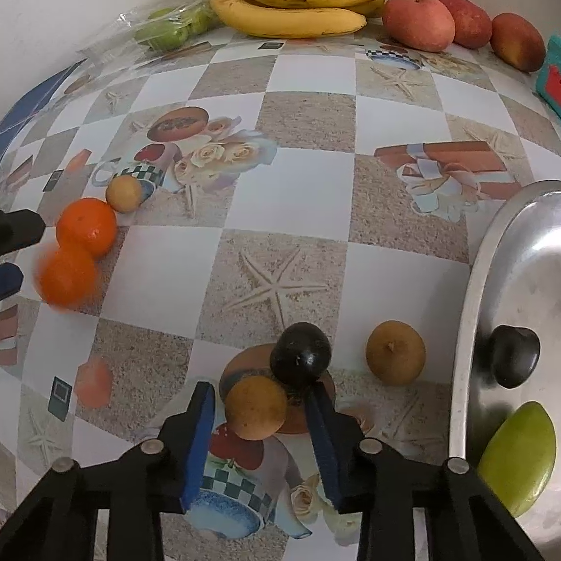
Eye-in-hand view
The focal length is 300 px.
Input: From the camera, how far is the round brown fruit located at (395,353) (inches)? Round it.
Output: It's roughly 4 in from the lens.
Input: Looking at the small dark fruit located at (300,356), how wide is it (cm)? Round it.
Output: My estimate is 2 cm.
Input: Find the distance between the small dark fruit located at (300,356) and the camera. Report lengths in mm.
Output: About 113 mm from the camera.
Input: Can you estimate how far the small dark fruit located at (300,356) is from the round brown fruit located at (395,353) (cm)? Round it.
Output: I get 4 cm.
